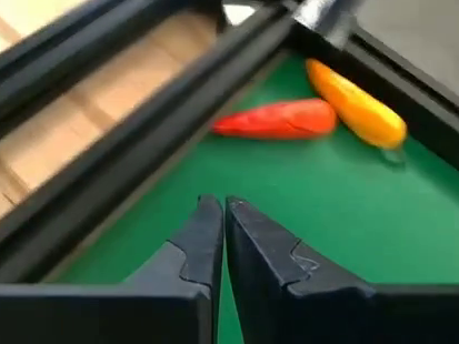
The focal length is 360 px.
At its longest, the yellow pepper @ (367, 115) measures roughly 49 millimetres.
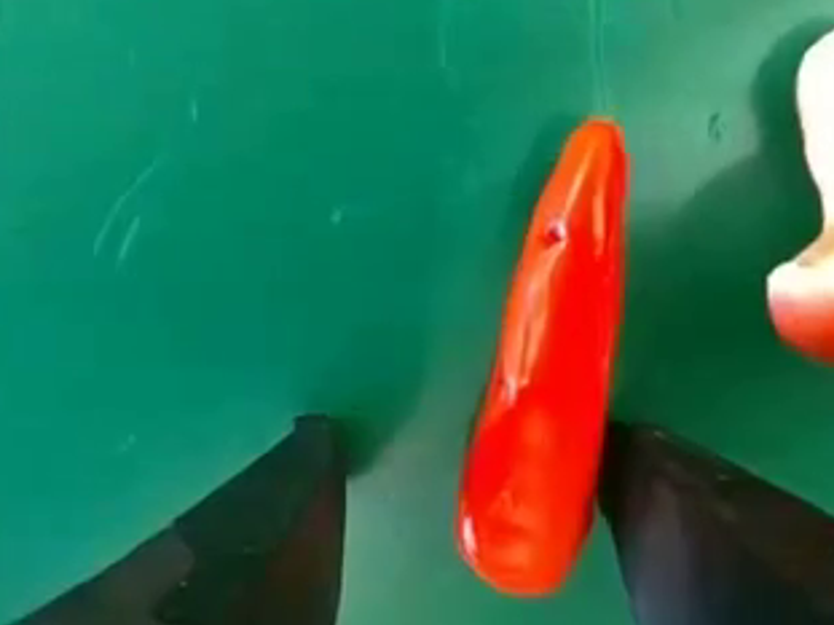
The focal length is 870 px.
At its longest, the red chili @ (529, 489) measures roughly 54 millimetres.
